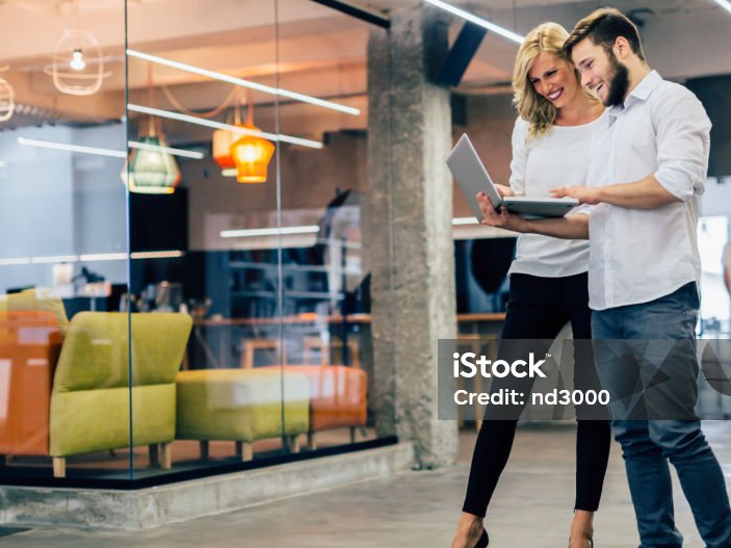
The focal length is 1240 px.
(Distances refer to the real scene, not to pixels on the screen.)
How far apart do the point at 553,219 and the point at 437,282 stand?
3847 mm

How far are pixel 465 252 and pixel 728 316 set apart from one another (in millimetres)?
3074

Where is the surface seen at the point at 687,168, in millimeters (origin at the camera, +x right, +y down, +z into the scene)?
(796, -260, 3085)

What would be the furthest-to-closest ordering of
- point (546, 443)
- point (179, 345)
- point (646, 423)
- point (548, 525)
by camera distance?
point (546, 443), point (179, 345), point (548, 525), point (646, 423)

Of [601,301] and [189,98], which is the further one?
[189,98]

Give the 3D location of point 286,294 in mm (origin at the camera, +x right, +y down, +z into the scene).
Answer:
(-459, 121, 7207)

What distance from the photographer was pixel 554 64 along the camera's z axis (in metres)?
3.64

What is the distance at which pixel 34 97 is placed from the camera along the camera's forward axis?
6995mm

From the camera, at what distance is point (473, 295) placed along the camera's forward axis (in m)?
11.2

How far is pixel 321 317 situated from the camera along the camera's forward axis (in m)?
7.27

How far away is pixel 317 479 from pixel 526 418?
457 cm

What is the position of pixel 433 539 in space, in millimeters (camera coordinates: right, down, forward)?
(251, 984, 4628)

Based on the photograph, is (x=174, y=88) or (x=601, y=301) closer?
(x=601, y=301)

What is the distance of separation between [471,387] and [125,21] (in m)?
5.48

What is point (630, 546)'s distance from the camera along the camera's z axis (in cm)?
434

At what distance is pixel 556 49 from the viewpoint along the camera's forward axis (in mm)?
3612

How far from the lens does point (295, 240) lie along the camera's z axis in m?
7.53

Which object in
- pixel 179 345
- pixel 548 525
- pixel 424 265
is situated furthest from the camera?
pixel 424 265

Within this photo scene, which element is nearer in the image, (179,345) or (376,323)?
(179,345)

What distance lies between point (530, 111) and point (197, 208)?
27.1 ft

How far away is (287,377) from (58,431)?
1526mm

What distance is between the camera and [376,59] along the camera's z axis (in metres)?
7.40

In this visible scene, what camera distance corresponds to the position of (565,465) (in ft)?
23.6
